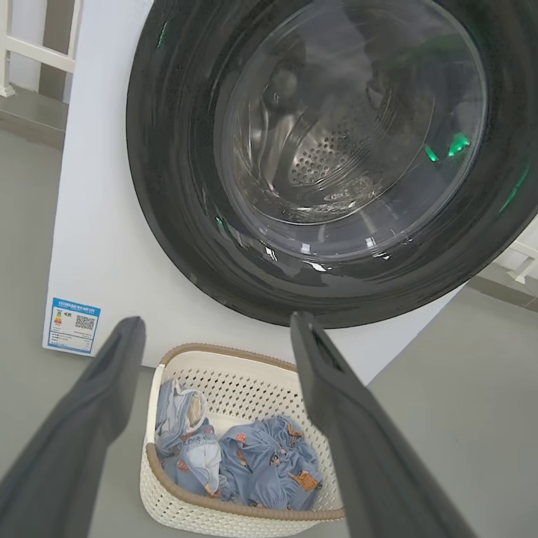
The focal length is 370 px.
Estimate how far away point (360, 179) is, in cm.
48.7
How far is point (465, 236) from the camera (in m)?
0.46
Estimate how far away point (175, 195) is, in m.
0.41
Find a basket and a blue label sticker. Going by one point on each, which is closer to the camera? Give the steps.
Basket: at (247, 382), depth ≈ 59.7 cm
Blue label sticker: at (75, 318), depth ≈ 53.7 cm
Comparison: 53.7 < 59.7
Answer: blue label sticker
